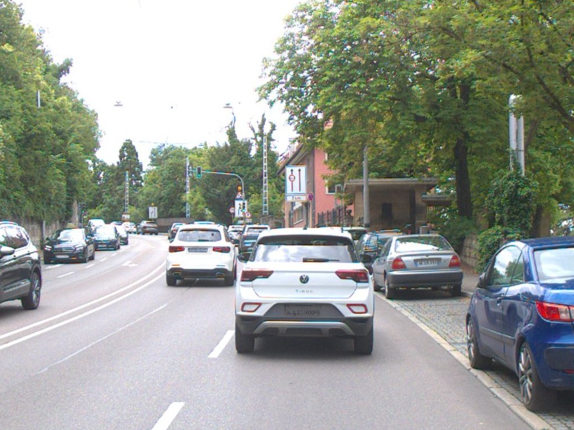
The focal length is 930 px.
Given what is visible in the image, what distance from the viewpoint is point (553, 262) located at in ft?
29.8

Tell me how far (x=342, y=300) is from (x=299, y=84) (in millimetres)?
22328

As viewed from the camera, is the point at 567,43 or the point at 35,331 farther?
the point at 567,43

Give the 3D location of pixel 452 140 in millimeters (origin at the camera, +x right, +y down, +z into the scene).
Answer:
(6505, -2799, 36843)

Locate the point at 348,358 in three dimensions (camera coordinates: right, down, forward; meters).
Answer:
(0.75, 1.68, 11.34)

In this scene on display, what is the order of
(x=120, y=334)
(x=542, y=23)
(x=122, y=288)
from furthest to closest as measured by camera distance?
(x=122, y=288)
(x=542, y=23)
(x=120, y=334)

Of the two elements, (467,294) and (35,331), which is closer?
(35,331)

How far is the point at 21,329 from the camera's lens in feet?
47.0

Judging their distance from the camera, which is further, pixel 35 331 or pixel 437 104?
pixel 437 104

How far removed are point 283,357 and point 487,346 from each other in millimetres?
2440

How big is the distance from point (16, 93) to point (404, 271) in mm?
31765

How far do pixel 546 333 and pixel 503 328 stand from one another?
1.37 metres

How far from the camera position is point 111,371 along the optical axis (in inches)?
399

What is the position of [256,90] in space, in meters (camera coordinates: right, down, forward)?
(-1.09, -4.20, 33.03)

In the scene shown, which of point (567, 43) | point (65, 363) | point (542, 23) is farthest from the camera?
point (542, 23)

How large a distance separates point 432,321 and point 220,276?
31.2ft

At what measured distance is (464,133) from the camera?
35701mm

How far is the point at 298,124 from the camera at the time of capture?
105 ft

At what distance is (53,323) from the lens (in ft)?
50.7

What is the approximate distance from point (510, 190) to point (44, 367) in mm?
17366

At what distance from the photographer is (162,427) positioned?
7362 mm

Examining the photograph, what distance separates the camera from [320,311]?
10.7 m

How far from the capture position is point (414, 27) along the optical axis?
18.1 metres
